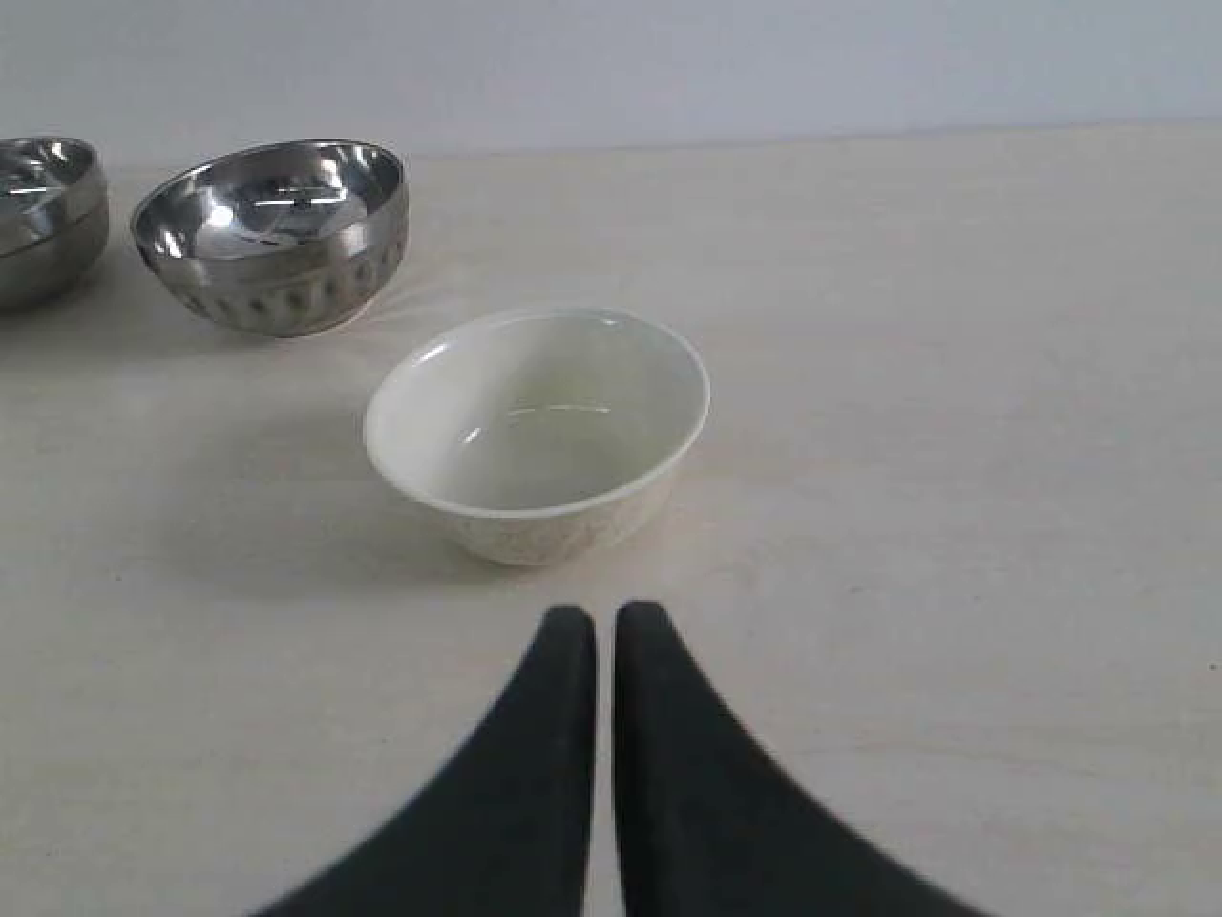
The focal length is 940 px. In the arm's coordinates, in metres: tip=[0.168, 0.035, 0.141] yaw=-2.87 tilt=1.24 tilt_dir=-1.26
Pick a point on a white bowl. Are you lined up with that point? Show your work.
White bowl: at (539, 428)
Spot straight below the gripper: below the image
Offset right in the image ≈ -0.042 m
Offset up in the image ≈ 0.243 m
Image right, in the arm's axes = (cos(yaw), sin(yaw)) = (cos(-2.87), sin(-2.87)) = (-0.963, -0.268)
Image up, in the arm's axes = (-sin(yaw), cos(yaw)) = (0.268, -0.963)
Move = offset right · image right + offset up · image up = -0.042 · (-0.963, -0.268) + 0.243 · (0.268, -0.963) = (0.106, -0.223) m
Target = tip + move = (0.168, 0.035) + (0.106, -0.223) = (0.274, -0.188) m
Distance to move = √(0.106² + (-0.223)²) = 0.247 m
Lined up (within 0.02 m)? 0.247 ≥ 0.02, so no
